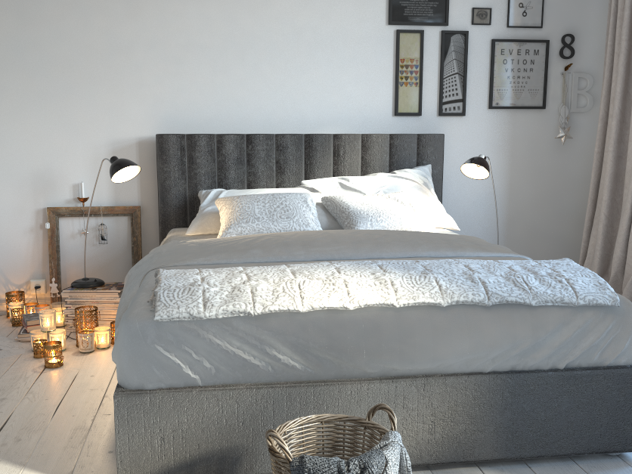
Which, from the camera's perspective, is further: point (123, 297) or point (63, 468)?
point (123, 297)

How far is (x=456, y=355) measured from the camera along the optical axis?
197cm

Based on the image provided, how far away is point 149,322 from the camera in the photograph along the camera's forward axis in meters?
1.88

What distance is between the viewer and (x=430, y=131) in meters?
4.15

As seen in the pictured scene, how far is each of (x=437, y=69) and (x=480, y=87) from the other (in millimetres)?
295

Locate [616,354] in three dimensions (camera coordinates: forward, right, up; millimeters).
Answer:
(2096, 930, -365)

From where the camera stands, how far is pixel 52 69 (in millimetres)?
3762

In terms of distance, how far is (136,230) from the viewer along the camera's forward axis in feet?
12.9

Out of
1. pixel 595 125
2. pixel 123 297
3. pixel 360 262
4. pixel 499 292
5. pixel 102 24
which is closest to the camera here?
pixel 499 292

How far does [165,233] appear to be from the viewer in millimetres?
3828

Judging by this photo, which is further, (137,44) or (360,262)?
(137,44)

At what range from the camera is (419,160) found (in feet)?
13.1

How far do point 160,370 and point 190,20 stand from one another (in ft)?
8.39

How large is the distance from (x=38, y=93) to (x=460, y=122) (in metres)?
2.49

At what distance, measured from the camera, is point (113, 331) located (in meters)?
3.32

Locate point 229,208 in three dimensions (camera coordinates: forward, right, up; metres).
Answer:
(3.27, -0.42, 0.14)

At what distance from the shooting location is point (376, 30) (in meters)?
4.01

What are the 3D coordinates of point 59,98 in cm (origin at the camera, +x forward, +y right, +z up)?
(379, -146, 79)

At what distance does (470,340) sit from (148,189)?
251cm

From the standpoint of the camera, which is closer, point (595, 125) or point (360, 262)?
point (360, 262)

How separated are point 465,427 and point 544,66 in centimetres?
286

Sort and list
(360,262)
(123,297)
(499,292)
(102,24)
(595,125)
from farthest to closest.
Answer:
(595,125) > (102,24) > (123,297) > (360,262) > (499,292)

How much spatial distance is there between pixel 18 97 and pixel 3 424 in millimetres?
2079
